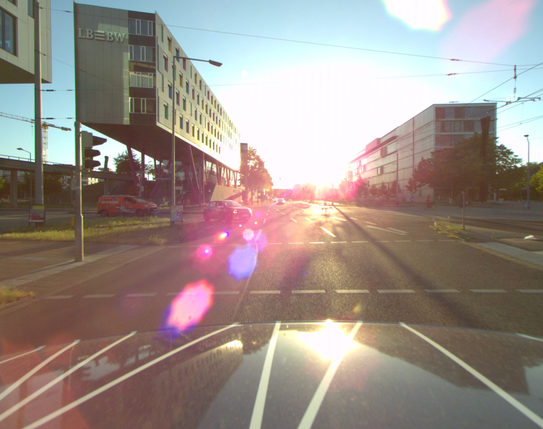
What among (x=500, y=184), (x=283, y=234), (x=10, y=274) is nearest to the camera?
(x=10, y=274)

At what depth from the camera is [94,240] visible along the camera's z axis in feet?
30.2

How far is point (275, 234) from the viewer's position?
34.7 ft

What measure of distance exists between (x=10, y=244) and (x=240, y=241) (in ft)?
26.1

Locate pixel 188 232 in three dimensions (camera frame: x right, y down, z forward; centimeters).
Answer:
(-405, 84, 1193)

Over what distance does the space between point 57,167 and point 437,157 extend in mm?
74765

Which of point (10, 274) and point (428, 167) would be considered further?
point (428, 167)

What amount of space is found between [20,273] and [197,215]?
1776cm

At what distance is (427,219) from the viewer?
48.0ft

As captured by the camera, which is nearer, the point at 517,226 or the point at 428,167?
the point at 517,226

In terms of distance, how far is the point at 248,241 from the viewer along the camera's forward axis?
31.0ft

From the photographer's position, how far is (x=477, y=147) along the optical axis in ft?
172

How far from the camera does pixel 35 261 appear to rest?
661 cm

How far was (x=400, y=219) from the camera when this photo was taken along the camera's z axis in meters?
15.2

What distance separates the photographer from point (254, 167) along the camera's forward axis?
170ft

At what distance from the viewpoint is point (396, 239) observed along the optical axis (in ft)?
28.1

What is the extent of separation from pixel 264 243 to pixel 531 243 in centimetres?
852

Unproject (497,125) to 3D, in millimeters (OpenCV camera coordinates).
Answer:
(59264, -23254, 60303)

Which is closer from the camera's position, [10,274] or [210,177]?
[10,274]

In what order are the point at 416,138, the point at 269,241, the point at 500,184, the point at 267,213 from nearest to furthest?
the point at 269,241
the point at 267,213
the point at 500,184
the point at 416,138

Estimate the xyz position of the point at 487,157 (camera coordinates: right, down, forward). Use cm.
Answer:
(4435, -1167, 4761)

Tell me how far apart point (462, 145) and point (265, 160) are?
45535mm

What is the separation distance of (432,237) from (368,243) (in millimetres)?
2917
